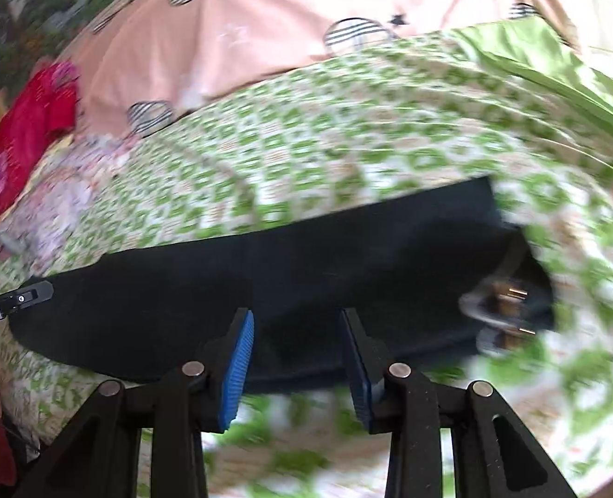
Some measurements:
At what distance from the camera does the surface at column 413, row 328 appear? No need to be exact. about 13 cm
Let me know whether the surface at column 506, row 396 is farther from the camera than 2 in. yes
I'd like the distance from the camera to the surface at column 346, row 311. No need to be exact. about 11 cm
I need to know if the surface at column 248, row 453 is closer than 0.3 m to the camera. yes
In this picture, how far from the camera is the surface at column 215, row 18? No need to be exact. about 44 cm
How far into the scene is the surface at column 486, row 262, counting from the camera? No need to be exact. about 13 cm
